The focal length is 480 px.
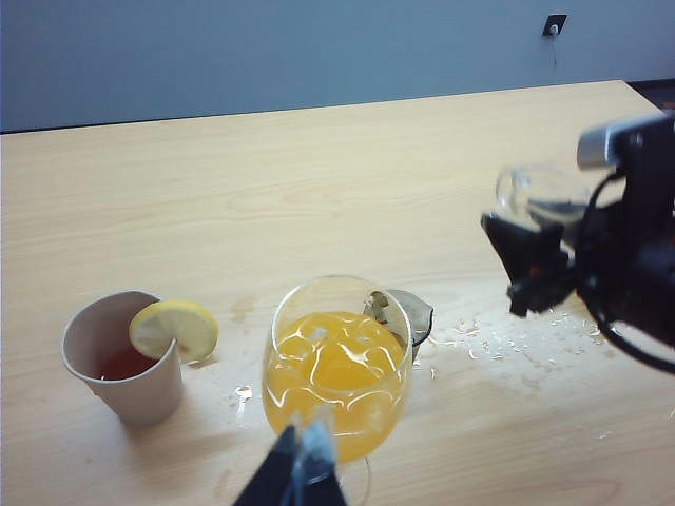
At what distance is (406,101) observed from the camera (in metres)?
0.749

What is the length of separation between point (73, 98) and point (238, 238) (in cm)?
151.4

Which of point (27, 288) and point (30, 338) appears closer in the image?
point (30, 338)

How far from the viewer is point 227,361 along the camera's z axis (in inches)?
16.76

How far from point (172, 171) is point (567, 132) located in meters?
0.570

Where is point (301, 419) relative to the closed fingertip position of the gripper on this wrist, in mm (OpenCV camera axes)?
(-12, 40, 133)

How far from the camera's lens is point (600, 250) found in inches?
12.40

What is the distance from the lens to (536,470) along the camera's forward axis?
0.382m

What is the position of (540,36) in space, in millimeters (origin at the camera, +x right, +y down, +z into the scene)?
(828, -931, 2054)

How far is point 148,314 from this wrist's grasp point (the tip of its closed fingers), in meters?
0.259

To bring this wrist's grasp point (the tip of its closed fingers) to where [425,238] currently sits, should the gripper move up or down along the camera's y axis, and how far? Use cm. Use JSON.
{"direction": "up", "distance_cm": 5.6}

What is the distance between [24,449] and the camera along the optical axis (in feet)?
1.189

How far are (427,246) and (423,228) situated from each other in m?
0.029

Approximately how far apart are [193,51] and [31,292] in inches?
55.42

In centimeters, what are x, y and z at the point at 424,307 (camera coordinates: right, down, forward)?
(6.6, 4.5, 40.6)

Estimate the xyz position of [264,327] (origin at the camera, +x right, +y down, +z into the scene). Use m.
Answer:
(-0.078, 0.069, 0.452)

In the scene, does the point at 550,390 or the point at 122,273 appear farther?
the point at 122,273

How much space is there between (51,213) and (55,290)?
115 millimetres

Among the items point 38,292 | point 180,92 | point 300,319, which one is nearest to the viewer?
point 300,319

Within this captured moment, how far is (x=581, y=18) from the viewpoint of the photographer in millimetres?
2058

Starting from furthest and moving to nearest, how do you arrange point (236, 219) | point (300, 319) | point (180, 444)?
point (236, 219), point (180, 444), point (300, 319)

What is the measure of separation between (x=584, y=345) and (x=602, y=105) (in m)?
0.497

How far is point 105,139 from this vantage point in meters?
0.625

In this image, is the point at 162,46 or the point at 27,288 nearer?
the point at 27,288

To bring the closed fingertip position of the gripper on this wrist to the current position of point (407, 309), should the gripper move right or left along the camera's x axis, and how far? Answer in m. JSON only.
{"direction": "right", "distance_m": 0.061}

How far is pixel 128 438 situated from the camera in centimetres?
37.5

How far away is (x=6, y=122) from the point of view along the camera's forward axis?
1689mm
